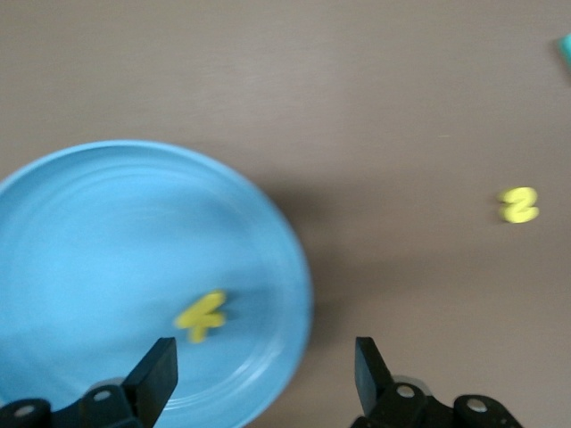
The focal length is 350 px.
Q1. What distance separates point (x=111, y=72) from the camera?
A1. About 19.7 centimetres

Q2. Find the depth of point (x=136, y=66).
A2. About 19.8 centimetres

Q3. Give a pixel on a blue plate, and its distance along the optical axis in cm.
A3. (x=90, y=223), 20.4 centimetres

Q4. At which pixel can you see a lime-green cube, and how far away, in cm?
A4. Not in the image

